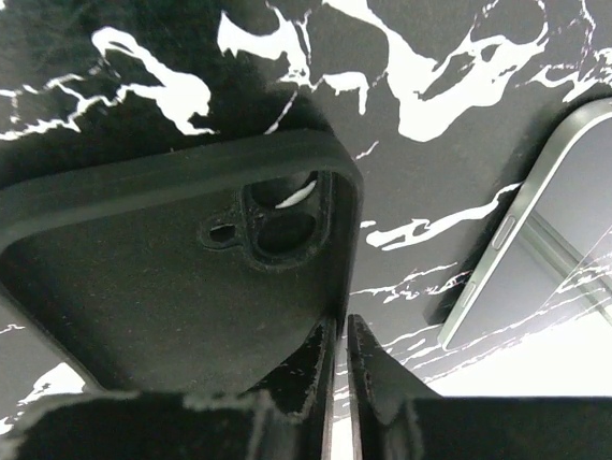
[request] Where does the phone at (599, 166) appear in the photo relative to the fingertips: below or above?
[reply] above
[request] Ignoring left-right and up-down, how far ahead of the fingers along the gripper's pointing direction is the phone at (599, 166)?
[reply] 3.5 centimeters
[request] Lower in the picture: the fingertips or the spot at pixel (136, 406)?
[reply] the spot at pixel (136, 406)
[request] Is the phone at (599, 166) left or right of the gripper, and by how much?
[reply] right 8.9 centimeters
